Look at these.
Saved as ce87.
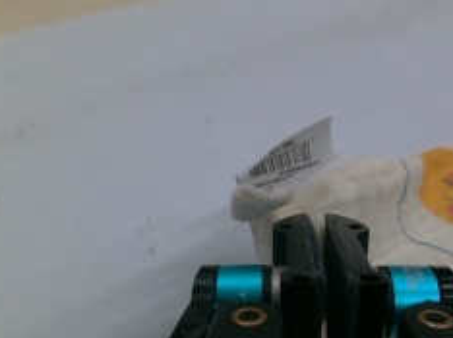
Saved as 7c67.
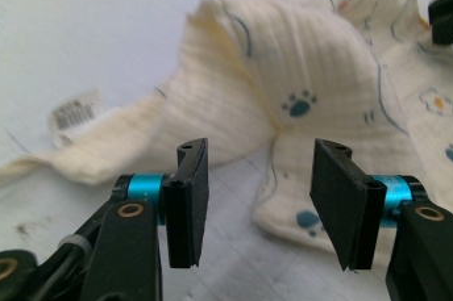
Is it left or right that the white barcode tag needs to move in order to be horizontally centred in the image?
right
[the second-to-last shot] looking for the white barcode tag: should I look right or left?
right
